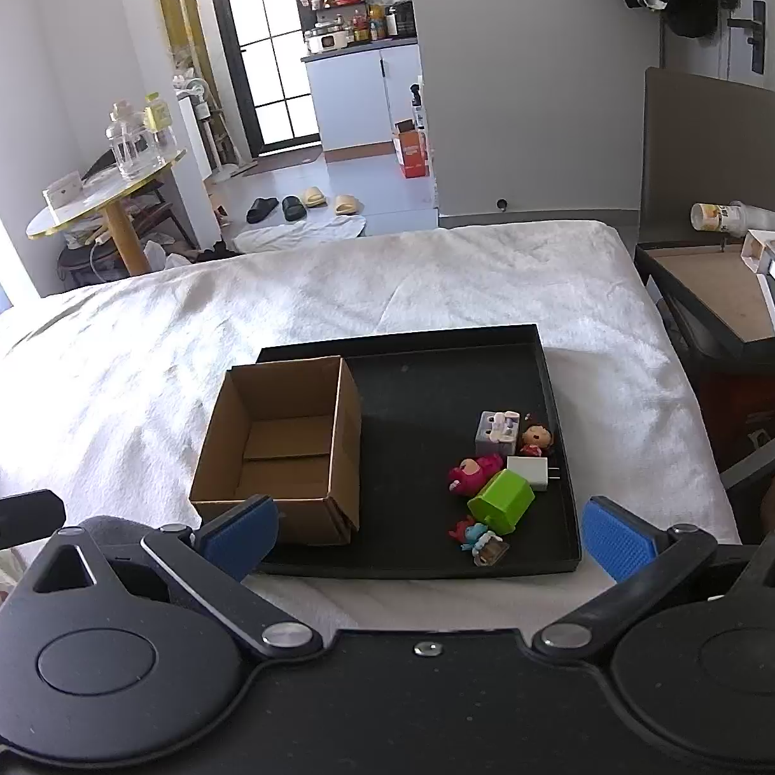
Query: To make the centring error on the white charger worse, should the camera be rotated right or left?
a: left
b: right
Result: a
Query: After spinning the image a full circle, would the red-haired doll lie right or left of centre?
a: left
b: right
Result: b
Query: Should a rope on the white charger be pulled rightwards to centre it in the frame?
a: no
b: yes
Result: a
